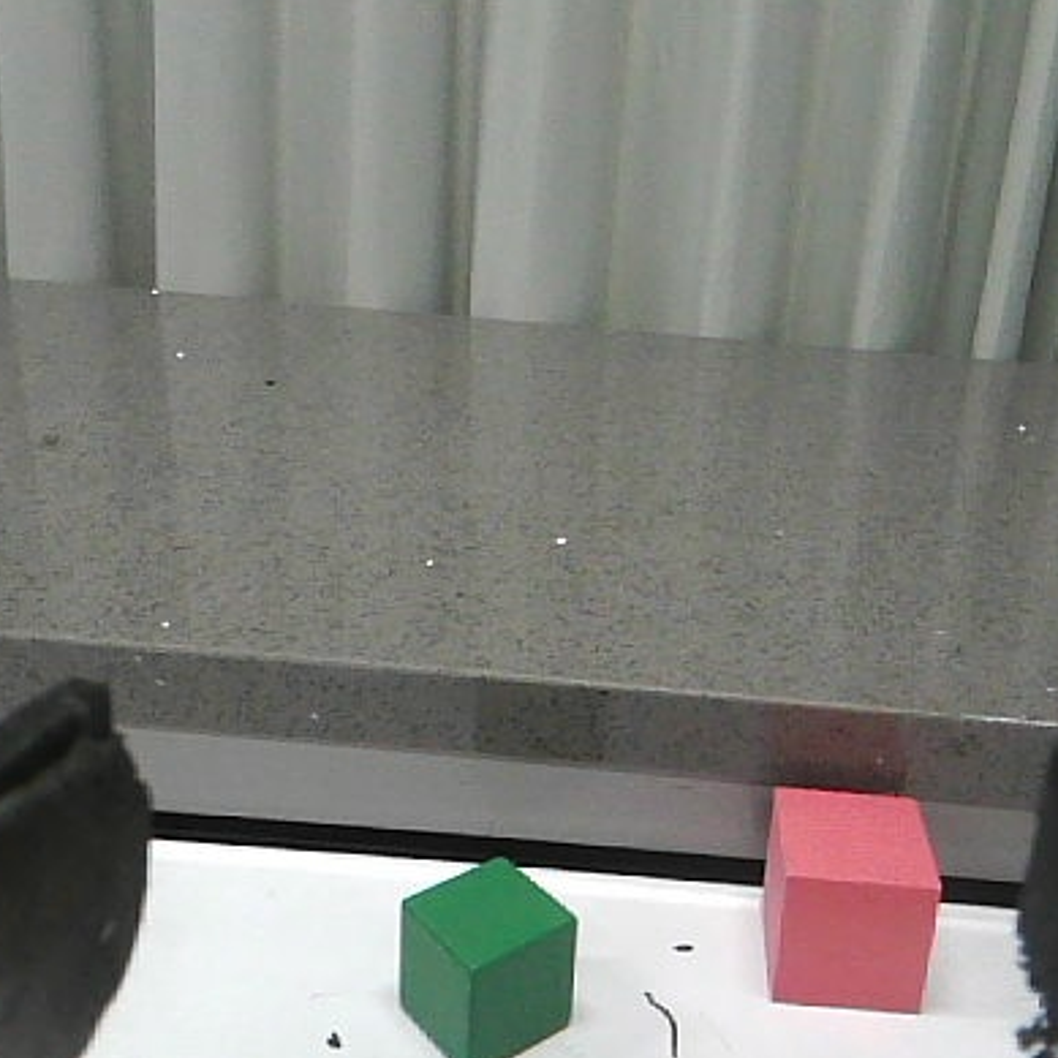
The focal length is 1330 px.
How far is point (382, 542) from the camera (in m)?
0.695
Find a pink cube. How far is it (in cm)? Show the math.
Location: (849, 882)
Edges: (843, 1004), (859, 795)
Size in pixels = sqrt((859 - 843)^2 + (1004 - 795)^2) = 210 px
True size ≈ 8.2 cm
Depth = focal length * true size / size in pixels = 1330 * 8.2 / 210 = 51.9 cm
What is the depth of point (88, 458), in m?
0.781
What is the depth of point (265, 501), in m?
0.737
